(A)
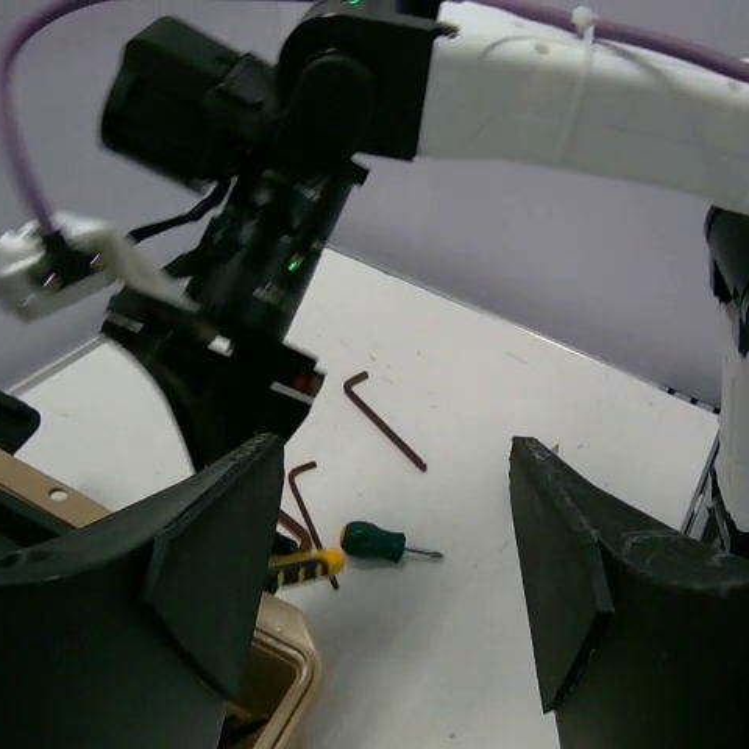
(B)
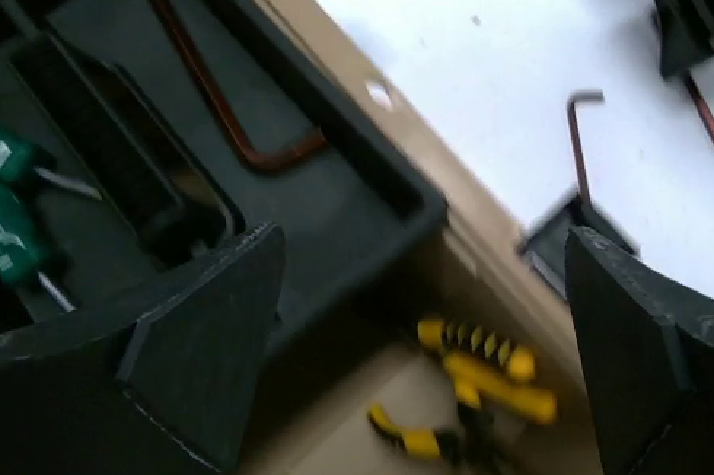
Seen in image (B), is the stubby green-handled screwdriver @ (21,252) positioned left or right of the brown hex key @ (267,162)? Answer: left
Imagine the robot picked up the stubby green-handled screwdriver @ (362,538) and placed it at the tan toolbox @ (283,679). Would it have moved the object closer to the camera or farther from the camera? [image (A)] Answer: closer
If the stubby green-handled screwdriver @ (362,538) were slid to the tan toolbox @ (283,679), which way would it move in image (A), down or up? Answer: down
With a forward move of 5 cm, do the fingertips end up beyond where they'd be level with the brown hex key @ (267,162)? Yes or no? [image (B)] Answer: no
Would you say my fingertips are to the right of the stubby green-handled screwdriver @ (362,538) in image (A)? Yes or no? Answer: yes
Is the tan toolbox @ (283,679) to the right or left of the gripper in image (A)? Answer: left
